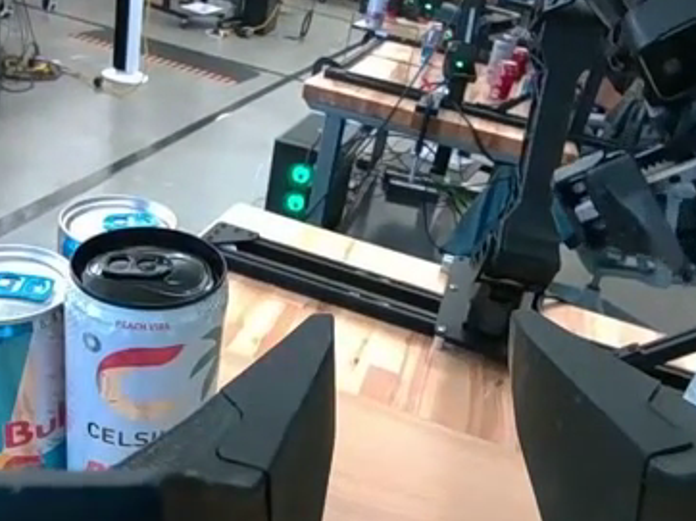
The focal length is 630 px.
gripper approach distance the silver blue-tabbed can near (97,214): 18.1 cm
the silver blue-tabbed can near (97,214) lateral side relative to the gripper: Left
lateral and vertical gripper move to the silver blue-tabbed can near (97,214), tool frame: Left 13.6 cm, down 3.4 cm
